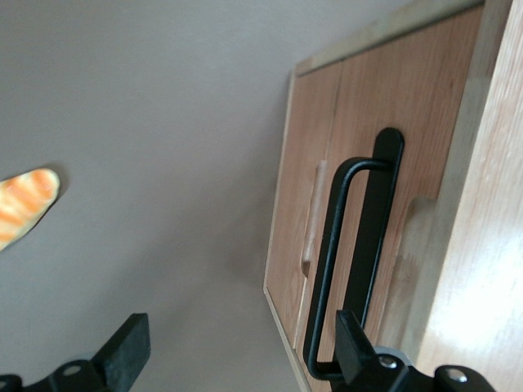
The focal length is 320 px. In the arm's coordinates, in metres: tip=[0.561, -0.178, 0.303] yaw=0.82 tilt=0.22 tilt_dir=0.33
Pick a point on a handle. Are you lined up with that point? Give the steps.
Handle: at (330, 254)
Going straight down, the gripper lands at: (212, 183)
Error right in the image ≈ 0.066 m
Error up in the image ≈ 0.001 m
Image right, in the arm's axes = (cos(yaw), sin(yaw)) = (cos(0.82), sin(0.82)) = (0.682, 0.731)
Image up, in the arm's axes = (-sin(yaw), cos(yaw)) = (-0.731, 0.682)
Move = error right × image right + error up × image up = 0.066 × (0.682, 0.731) + 0.001 × (-0.731, 0.682) = (0.044, 0.049) m
New position = tip + move = (0.561, -0.178) + (0.044, 0.049) = (0.605, -0.129) m
Distance to move = √(0.044² + 0.049²) = 0.066 m
Lined up (within 0.02 m)? 0.066 ≥ 0.02, so no
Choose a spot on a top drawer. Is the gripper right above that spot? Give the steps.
Top drawer: at (421, 106)
Going straight down, the gripper lands at: (212, 183)
Error right in the image ≈ 0.109 m
Error up in the image ≈ 0.096 m
Image right, in the arm's axes = (cos(yaw), sin(yaw)) = (cos(0.82), sin(0.82)) = (0.682, 0.731)
Image up, in the arm's axes = (-sin(yaw), cos(yaw)) = (-0.731, 0.682)
Move = error right × image right + error up × image up = 0.109 × (0.682, 0.731) + 0.096 × (-0.731, 0.682) = (0.004, 0.145) m
New position = tip + move = (0.561, -0.178) + (0.004, 0.145) = (0.565, -0.033) m
Distance to move = √(0.004² + 0.145²) = 0.145 m
Lined up (within 0.02 m)? 0.145 ≥ 0.02, so no
